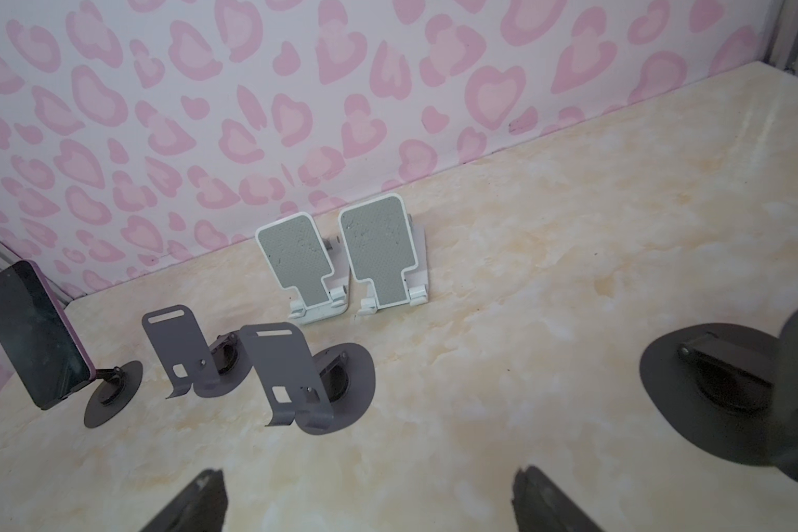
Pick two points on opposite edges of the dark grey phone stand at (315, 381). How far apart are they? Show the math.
Physical size ≈ 10.0 cm
Edge pixels: (255, 369), (374, 394)
Size in pixels = √((374 − 255)² + (394 − 369)²) = 122 px
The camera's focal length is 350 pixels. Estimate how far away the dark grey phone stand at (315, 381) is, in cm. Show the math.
Distance = focal length × physical size / size in pixels = 350 × 10.0 / 122 = 28.7 cm
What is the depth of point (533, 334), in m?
0.28
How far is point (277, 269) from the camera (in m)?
0.37
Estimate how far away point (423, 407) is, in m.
0.27
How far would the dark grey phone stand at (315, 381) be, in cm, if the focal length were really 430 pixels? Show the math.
Distance = focal length × physical size / size in pixels = 430 × 10.0 / 122 = 35.2 cm
